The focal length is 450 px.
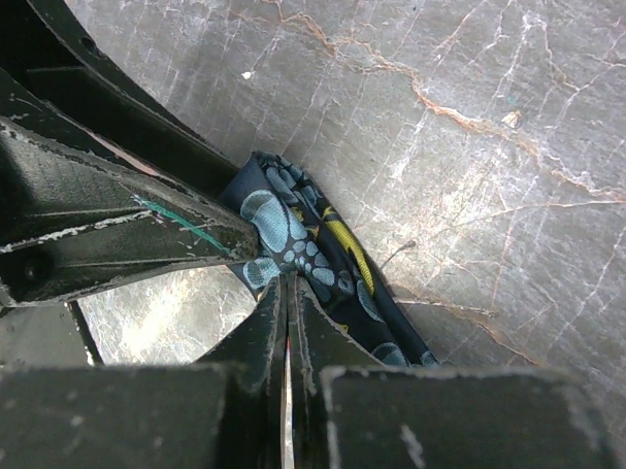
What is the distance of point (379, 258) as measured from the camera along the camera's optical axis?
0.491 ft

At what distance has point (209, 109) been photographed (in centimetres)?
19.6

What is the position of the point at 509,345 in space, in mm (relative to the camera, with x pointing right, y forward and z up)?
(55, 127, -31)

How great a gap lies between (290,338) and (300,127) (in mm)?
98

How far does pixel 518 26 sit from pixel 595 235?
6.3 centimetres

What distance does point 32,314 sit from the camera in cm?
26.7

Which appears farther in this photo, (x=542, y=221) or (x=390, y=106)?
(x=390, y=106)

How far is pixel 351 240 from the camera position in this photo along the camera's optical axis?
0.497 feet

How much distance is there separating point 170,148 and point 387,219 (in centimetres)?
7.9

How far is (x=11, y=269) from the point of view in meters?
0.133

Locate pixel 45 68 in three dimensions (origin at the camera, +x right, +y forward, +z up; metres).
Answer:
(-0.085, 0.138, 0.053)

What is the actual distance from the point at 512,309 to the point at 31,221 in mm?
145

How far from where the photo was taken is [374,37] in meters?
0.155

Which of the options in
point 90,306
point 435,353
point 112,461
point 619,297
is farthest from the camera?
point 90,306

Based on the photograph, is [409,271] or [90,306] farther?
[90,306]

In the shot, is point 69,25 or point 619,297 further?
point 69,25

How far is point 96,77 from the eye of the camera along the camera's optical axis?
0.460 ft

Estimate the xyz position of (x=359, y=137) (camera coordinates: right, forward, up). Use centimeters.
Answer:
(1.6, 15.6, 3.4)

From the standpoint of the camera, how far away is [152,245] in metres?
0.144

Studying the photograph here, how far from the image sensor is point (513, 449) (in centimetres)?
3.1

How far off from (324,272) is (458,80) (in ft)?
0.237

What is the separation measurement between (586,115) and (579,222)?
0.028 metres

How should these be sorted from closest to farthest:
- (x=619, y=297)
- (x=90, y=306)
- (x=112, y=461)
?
1. (x=112, y=461)
2. (x=619, y=297)
3. (x=90, y=306)
